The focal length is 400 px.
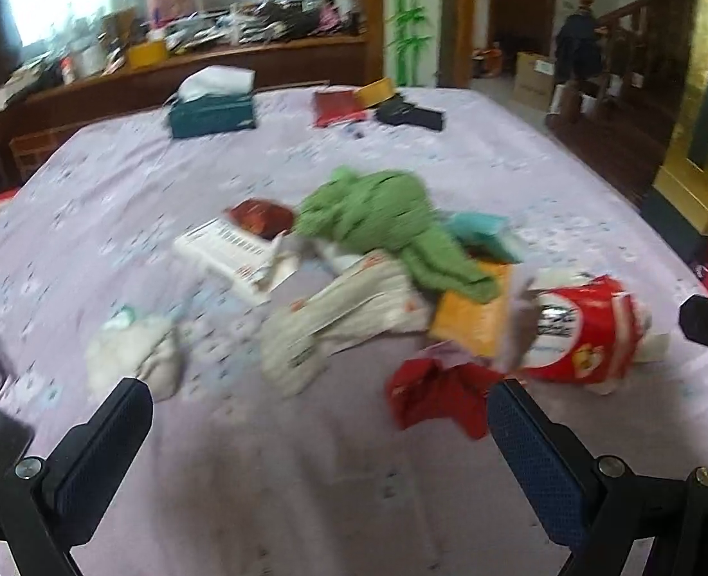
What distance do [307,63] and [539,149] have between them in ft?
2.034

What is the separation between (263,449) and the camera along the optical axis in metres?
0.222

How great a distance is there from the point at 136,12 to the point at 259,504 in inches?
47.06

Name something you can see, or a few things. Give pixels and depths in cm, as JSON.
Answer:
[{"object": "red-and-white package", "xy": [580, 334], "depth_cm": 23.9}, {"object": "crumpled red wrapper", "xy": [439, 392], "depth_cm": 21.6}, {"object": "white bag", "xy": [343, 322], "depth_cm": 26.2}, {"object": "orange box", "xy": [471, 315], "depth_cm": 27.0}, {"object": "whitish wad", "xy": [137, 354], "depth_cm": 21.1}, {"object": "white medicine box", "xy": [233, 251], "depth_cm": 33.9}]

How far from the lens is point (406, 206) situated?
273 millimetres

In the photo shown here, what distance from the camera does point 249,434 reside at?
0.229 m

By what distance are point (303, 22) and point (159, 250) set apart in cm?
76.9

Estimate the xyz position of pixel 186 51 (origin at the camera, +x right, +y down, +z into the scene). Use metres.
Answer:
(-0.413, -0.594, 0.803)

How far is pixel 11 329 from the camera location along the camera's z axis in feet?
0.886

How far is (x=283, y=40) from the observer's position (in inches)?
32.14

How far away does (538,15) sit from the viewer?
3.653 meters

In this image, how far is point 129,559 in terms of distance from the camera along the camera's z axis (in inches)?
6.22

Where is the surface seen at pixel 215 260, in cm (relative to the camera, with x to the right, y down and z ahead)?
(-12.0, -2.3, 32.9)

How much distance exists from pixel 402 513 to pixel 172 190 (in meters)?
0.435

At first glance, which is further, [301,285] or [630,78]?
[630,78]

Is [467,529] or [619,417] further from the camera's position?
[619,417]

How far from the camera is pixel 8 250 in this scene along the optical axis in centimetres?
35.6

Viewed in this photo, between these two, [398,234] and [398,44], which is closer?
[398,234]
